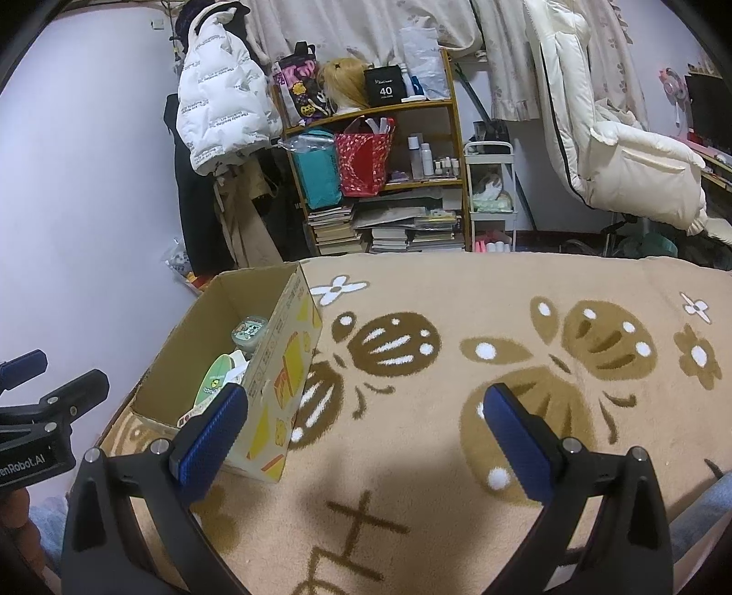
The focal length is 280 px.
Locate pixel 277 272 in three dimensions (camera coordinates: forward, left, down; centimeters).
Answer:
(36.6, 11.9, -3.4)

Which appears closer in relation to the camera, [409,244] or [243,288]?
[243,288]

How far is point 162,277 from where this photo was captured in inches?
41.12

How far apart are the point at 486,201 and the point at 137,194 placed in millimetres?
1472

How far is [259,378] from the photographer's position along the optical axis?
23.3 centimetres

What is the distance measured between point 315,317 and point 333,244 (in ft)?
2.91

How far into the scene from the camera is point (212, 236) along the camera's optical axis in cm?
103.5

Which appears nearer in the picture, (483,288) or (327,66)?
(483,288)

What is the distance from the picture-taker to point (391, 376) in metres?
0.32

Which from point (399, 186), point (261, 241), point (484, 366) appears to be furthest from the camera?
point (261, 241)

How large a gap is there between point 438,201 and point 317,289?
2.803 ft

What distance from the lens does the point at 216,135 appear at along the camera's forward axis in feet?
2.30

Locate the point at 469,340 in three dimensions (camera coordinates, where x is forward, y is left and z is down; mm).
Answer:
(342, -132, 54)

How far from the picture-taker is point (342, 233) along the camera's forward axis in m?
1.20

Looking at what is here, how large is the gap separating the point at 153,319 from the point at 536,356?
4.483ft

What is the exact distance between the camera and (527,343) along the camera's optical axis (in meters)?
0.31

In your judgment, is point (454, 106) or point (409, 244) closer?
point (454, 106)

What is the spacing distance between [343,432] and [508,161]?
103.8 cm

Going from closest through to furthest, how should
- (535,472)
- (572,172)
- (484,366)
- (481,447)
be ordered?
(535,472)
(481,447)
(484,366)
(572,172)

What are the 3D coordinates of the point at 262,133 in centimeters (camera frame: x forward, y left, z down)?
(79.6, 35.0, -55.5)

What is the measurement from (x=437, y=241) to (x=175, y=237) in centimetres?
120.8

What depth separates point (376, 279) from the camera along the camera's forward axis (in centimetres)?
50.0

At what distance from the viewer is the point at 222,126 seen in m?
0.71
